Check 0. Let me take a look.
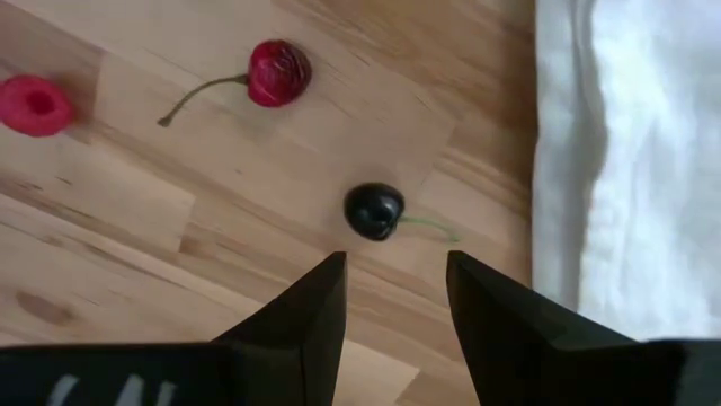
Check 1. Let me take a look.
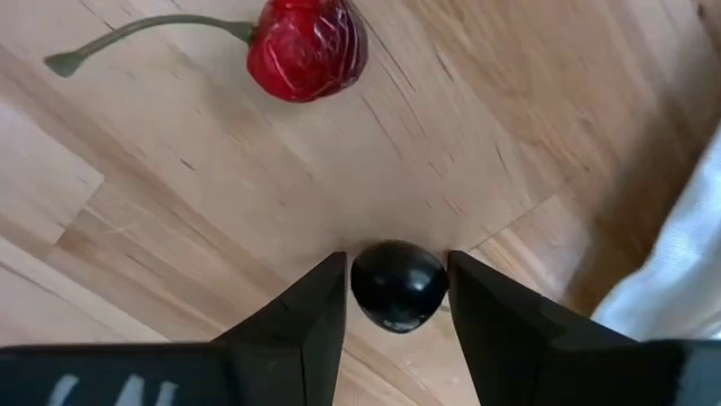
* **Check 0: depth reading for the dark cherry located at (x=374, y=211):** 14.5 centimetres
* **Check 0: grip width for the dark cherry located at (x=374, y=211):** 2.4 centimetres
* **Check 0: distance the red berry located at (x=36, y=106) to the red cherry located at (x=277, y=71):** 9.4 centimetres
